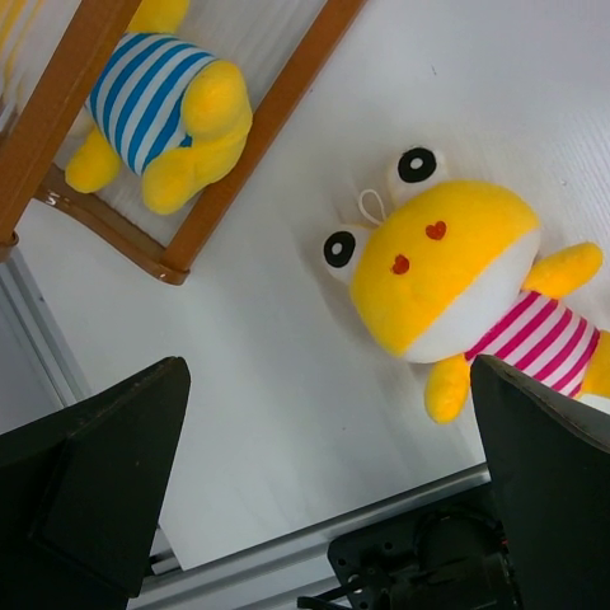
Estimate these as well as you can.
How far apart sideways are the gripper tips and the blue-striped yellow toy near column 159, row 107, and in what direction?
Left by 3.7 inches.

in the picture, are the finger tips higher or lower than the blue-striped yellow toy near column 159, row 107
Lower.

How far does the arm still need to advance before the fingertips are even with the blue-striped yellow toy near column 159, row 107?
Approximately 7.0 inches.

